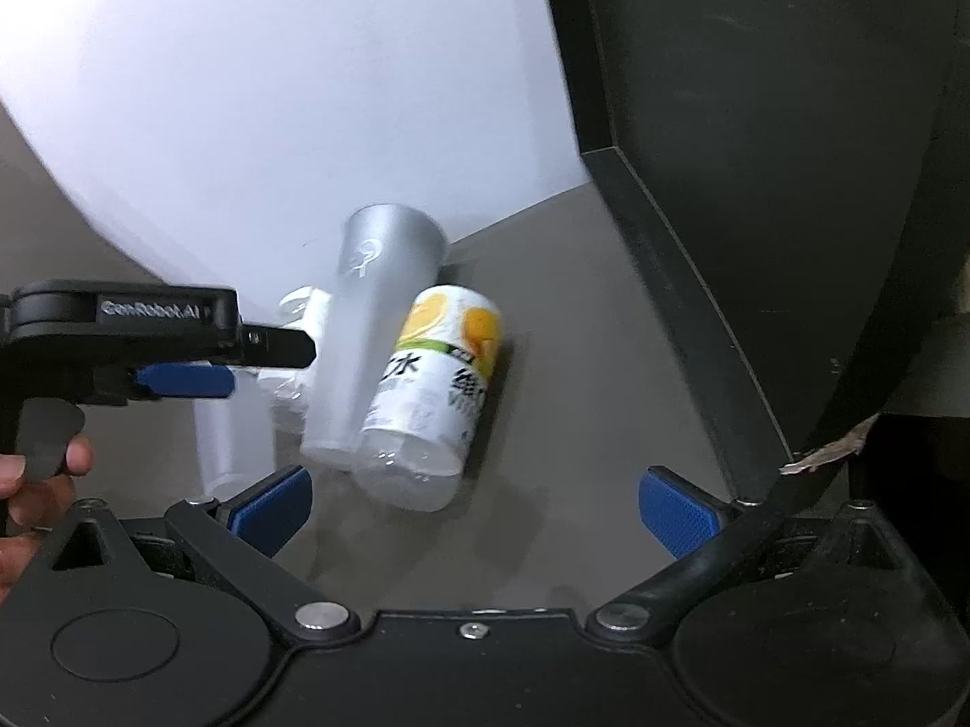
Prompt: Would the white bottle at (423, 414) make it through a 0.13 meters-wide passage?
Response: Yes

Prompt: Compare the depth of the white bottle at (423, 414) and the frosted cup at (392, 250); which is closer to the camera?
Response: The white bottle

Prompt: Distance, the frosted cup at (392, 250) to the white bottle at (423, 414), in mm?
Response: 139 millimeters

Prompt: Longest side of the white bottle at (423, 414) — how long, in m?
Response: 0.13 meters

